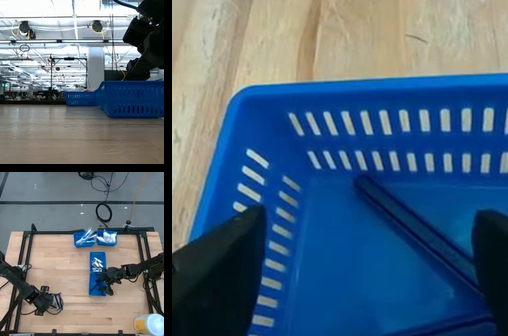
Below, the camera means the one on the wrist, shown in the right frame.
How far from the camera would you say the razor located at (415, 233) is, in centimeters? 16.8 centimeters
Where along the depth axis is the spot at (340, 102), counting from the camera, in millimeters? 146 millimeters
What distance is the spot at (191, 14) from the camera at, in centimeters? 27.2 centimeters
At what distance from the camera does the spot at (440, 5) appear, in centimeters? 21.9 centimeters
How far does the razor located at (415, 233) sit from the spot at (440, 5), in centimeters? 12.6 centimeters
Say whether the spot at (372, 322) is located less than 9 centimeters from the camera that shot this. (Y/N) N
